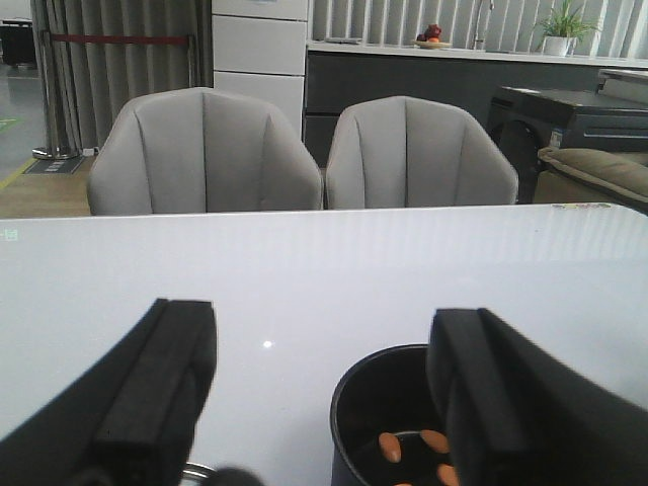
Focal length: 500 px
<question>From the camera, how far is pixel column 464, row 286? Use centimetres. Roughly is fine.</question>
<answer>About 70 centimetres</answer>
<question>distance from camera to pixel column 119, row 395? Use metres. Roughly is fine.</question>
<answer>About 0.08 metres</answer>
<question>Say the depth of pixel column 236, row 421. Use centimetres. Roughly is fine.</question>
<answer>About 44 centimetres</answer>
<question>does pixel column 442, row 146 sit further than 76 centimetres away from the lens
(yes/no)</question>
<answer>Yes</answer>
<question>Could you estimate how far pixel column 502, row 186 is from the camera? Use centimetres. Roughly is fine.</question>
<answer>About 120 centimetres</answer>
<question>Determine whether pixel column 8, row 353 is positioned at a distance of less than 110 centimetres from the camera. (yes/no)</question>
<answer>Yes</answer>
